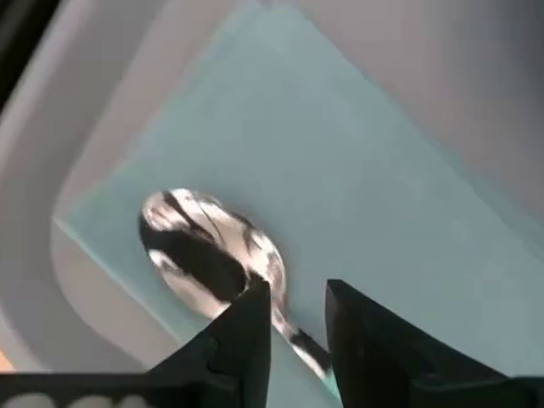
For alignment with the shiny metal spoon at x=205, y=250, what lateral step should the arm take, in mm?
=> Centering the tool tip on the shiny metal spoon at x=205, y=250 calls for a sideways translation of 34 mm left.
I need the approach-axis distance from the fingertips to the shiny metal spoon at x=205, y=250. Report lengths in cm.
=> Along the gripper's pointing direction, the shiny metal spoon at x=205, y=250 lies ahead of the fingertips by 4.9 cm.
